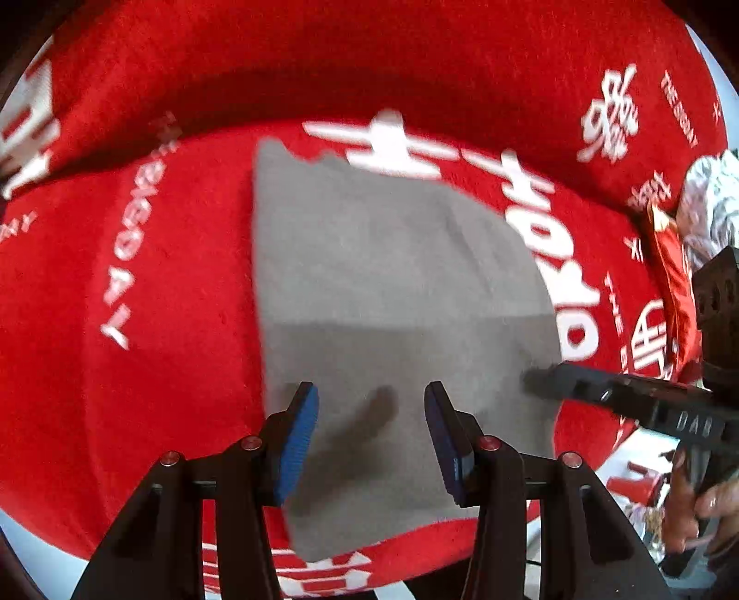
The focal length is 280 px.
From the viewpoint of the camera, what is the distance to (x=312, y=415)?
4.50 inches

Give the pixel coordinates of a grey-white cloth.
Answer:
(711, 199)

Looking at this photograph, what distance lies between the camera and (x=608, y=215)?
1.524ft

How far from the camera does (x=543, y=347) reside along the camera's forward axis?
0.194 meters

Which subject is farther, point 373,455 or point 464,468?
point 373,455

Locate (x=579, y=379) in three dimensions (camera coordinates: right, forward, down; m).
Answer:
(0.124, 0.134, 0.038)

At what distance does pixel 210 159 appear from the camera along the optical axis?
232mm

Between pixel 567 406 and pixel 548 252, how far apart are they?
195 mm

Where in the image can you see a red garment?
[675,286]

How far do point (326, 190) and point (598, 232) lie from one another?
52.8cm

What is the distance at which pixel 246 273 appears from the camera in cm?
20.8

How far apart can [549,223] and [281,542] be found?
482mm

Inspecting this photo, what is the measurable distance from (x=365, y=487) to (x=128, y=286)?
0.250 meters

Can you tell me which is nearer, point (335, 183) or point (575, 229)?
point (335, 183)

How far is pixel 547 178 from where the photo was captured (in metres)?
0.382

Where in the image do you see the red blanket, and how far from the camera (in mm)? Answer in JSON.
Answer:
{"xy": [139, 277], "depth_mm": 187}

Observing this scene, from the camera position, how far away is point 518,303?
0.203 meters

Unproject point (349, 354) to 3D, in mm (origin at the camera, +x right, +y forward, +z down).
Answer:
(-12, 168, 23)

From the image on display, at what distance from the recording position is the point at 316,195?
0.647ft

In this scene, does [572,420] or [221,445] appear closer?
[221,445]

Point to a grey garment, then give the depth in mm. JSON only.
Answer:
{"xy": [388, 286], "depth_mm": 187}
